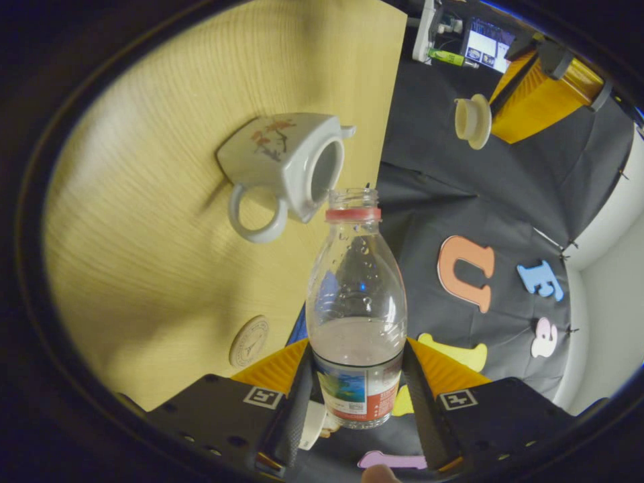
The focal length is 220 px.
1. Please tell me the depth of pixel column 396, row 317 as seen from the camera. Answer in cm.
I'd say 10.1 centimetres.
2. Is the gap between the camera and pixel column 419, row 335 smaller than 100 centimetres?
yes
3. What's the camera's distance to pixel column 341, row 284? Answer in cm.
Roughly 10.5 centimetres.
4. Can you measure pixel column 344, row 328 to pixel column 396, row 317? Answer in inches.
I get 1.1 inches.
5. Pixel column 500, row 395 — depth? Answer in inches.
Pixel column 500, row 395 sits about 1.7 inches away.
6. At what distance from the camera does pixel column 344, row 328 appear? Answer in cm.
Maybe 10.2 centimetres.
